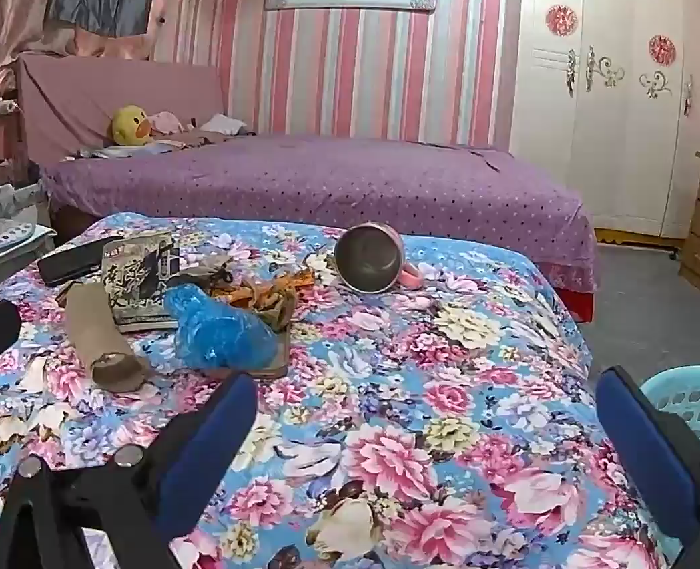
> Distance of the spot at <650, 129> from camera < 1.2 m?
No.
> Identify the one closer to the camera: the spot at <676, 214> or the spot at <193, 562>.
spot at <193, 562>
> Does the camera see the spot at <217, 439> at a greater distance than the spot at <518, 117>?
No.
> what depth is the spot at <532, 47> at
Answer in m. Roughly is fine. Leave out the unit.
2.0
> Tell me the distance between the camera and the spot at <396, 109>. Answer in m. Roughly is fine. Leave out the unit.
2.8
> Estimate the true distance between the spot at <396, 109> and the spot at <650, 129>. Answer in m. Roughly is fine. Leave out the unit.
1.8
